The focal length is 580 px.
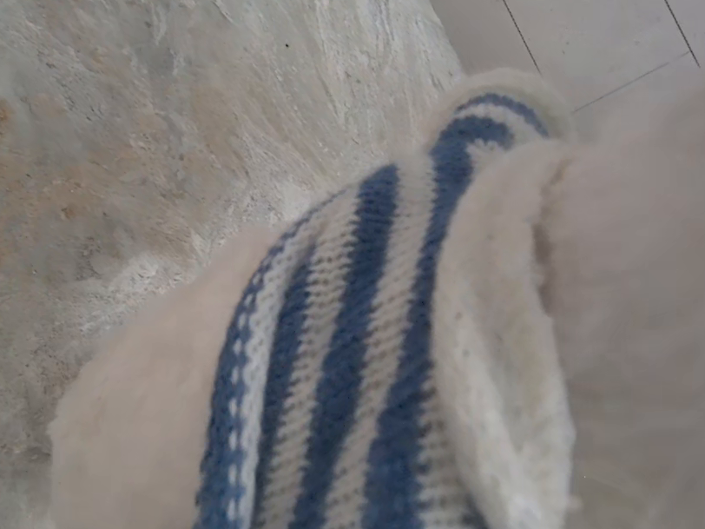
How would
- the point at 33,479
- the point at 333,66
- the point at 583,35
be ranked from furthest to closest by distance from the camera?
the point at 583,35 → the point at 333,66 → the point at 33,479

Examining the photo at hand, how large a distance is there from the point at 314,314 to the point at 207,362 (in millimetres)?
25

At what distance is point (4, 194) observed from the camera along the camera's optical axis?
27.1cm

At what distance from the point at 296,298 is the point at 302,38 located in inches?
17.52

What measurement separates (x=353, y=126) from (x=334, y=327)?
440 mm

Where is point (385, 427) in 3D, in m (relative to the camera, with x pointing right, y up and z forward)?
(0.004, -0.023, 0.091)

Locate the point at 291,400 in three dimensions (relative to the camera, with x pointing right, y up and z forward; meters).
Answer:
(-0.011, -0.022, 0.098)

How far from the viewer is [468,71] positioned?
78.3 cm

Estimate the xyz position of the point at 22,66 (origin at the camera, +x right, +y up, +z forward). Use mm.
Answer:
(-188, 107, 299)

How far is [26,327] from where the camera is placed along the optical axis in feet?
0.856

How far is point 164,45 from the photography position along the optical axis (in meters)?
0.387

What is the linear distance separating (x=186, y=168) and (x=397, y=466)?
1.033 ft

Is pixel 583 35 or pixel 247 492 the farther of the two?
pixel 583 35

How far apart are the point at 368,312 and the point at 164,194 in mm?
282

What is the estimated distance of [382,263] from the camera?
10.2cm

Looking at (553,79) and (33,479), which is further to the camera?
(553,79)

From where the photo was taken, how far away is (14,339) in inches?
10.03

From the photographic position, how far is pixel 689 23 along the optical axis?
2.215 ft

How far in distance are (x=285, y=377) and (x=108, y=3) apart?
350mm

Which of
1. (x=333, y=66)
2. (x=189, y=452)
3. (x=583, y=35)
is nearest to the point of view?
(x=189, y=452)

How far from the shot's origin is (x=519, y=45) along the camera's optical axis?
29.49 inches

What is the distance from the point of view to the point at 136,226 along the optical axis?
32.7cm
